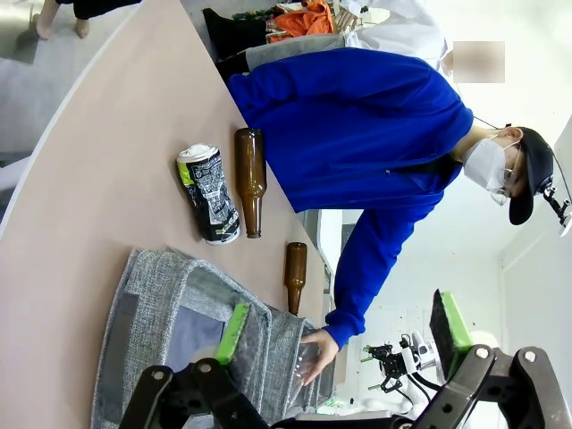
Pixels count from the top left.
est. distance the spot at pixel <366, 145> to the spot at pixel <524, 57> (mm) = 2023
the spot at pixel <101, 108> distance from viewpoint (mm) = 275
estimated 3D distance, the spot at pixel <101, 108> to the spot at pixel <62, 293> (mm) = 182
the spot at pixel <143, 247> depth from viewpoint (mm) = 340
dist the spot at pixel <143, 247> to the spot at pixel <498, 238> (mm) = 3804
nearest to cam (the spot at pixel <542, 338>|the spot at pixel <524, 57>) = spot at pixel <524, 57>
